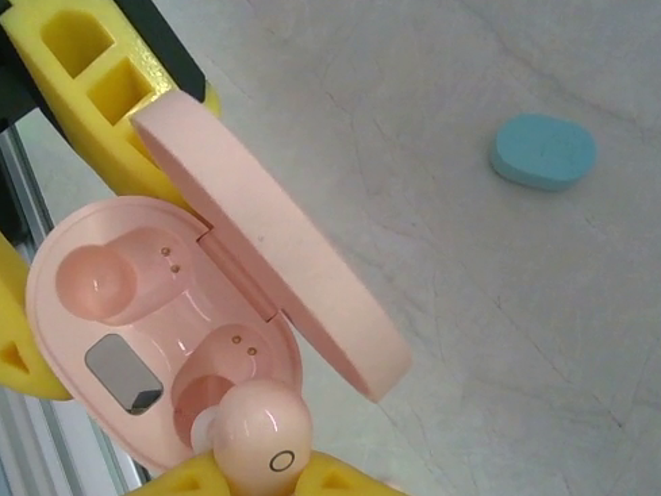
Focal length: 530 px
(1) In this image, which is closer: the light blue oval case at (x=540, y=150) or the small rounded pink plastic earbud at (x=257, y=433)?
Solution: The small rounded pink plastic earbud, it seems.
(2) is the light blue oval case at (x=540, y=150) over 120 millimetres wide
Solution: Nope
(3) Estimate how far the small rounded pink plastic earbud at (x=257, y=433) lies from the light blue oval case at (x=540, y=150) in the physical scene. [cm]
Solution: About 32.8 centimetres.
